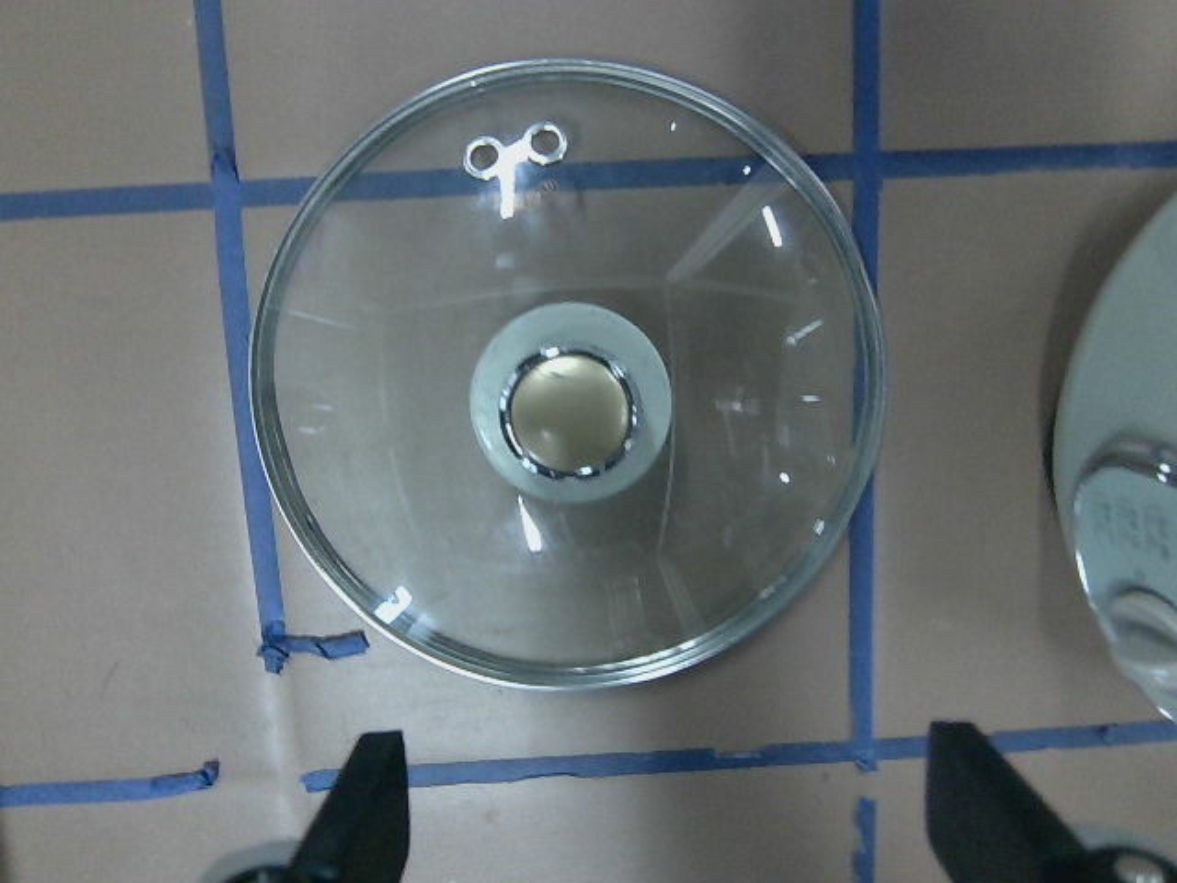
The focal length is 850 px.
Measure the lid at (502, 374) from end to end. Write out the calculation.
Real size ~ 24.2 cm
Edges: (252, 374), (881, 374)
Size in pixels = 881 - 252 = 629 px
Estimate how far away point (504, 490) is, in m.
0.337
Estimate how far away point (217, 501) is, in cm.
33.4
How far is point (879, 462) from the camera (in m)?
0.339
